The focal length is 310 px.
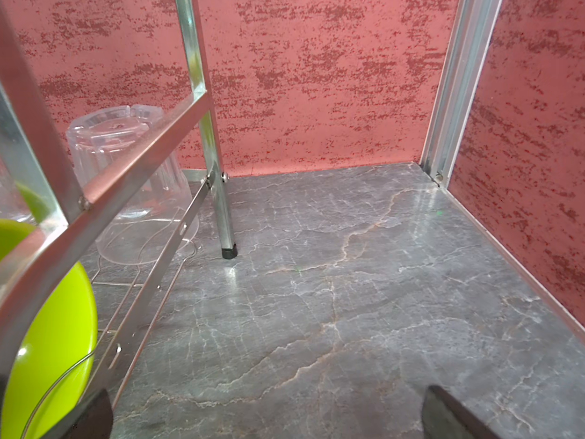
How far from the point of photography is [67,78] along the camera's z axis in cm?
37.5

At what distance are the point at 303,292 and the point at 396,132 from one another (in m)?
0.310

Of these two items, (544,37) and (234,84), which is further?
(234,84)

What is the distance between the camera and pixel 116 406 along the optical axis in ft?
0.655

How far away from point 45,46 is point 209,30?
19.8 centimetres

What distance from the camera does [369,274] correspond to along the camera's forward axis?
0.299 metres

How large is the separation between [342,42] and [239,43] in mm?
129

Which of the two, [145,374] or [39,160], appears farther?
[145,374]

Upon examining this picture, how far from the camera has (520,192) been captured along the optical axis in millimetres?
377

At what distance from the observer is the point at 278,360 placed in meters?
0.230

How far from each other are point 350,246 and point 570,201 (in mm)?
204

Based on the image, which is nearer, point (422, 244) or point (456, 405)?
point (456, 405)

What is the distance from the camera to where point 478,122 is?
43.6 centimetres

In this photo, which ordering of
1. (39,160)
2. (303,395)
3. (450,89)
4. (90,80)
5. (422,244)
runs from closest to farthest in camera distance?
(39,160)
(303,395)
(422,244)
(90,80)
(450,89)

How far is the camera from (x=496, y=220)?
0.415m

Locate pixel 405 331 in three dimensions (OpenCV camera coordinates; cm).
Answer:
(8.5, 8.1, 25.1)

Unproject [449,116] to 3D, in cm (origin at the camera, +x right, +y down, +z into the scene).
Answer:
(20.9, -12.9, 45.4)

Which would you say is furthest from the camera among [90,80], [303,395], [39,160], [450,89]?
[450,89]

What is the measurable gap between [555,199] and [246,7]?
1.238 ft

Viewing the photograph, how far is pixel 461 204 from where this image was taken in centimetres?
47.8

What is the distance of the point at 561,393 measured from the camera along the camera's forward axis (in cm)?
21.7

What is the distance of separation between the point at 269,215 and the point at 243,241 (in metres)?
0.052

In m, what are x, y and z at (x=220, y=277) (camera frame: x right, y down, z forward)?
(-0.070, 0.052, 0.294)
